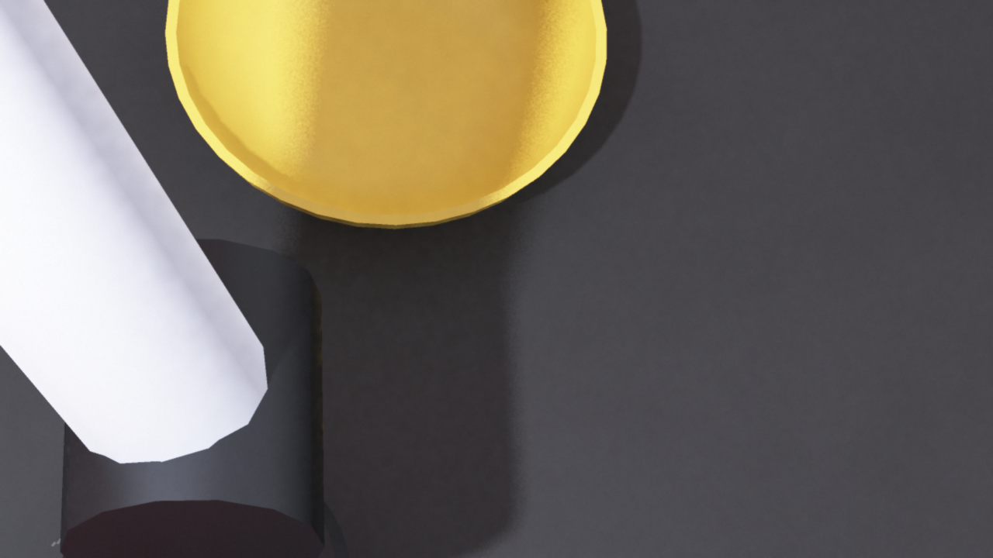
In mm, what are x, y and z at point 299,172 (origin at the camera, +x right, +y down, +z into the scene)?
(-57, -31, 752)

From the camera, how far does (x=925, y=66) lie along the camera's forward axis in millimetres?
794

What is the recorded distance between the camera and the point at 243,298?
56.6cm

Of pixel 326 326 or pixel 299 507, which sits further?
pixel 326 326

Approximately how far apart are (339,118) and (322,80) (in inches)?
0.56

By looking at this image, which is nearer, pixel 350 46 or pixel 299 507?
pixel 299 507

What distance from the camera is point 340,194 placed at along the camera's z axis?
2.456 feet

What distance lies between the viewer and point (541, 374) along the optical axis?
73.7cm

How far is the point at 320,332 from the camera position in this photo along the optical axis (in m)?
0.590

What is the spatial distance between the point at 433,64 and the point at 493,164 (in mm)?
41

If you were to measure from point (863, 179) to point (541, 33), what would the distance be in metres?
0.105

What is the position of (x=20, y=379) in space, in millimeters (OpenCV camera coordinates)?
(-133, 28, 725)

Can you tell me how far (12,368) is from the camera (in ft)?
2.382

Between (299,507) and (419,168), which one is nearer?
(299,507)

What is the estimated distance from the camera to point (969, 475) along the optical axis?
0.732 metres

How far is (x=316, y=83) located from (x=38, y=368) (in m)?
0.277

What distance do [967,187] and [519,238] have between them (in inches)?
5.36

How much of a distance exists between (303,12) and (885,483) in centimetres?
22.3

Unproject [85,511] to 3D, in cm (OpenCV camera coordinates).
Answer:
(-8.7, 4.9, 54.9)

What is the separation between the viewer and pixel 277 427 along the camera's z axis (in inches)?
21.92

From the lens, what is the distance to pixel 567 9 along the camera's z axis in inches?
30.22
